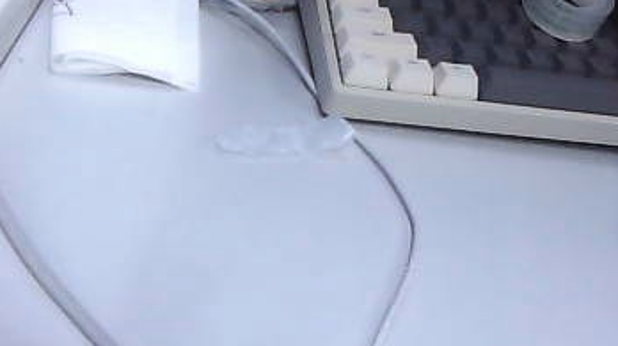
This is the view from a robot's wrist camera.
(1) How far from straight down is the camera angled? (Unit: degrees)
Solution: 53°
